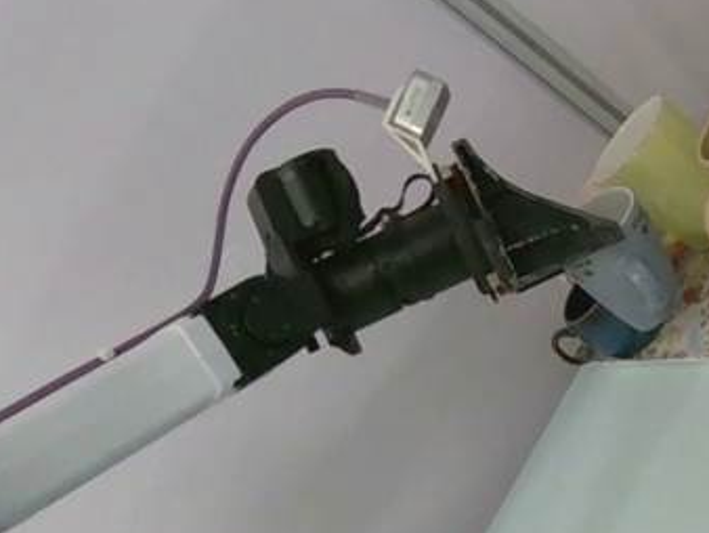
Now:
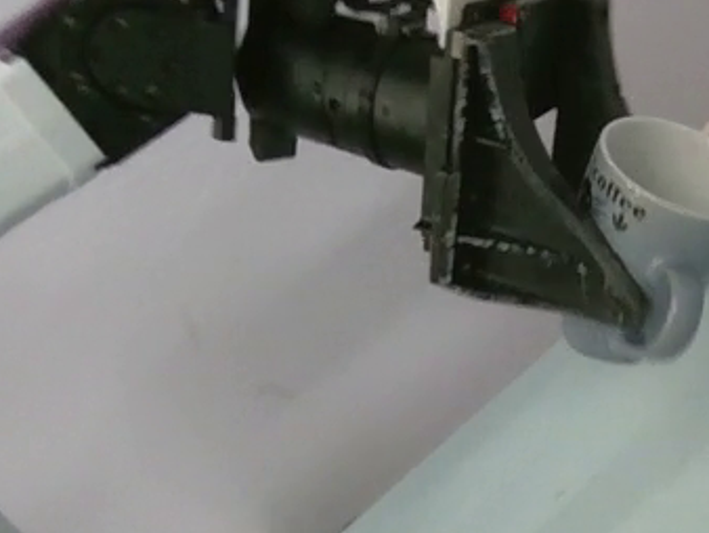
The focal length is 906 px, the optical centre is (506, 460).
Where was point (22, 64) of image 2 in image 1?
moved
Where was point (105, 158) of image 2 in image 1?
moved
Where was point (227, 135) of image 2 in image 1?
moved
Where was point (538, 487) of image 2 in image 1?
out of view
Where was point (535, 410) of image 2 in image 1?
out of view
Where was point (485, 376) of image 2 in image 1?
out of view
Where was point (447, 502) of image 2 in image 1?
out of view
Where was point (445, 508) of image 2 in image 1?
out of view
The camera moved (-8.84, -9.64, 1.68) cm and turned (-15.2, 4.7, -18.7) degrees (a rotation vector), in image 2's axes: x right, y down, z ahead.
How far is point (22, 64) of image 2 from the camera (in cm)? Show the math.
Match in image 1: it moved, so can't triangulate
Depth by eye ~ 35.0 cm
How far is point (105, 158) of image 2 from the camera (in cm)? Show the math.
Match in image 1: it moved, so can't triangulate
Depth by eye ~ 37.7 cm
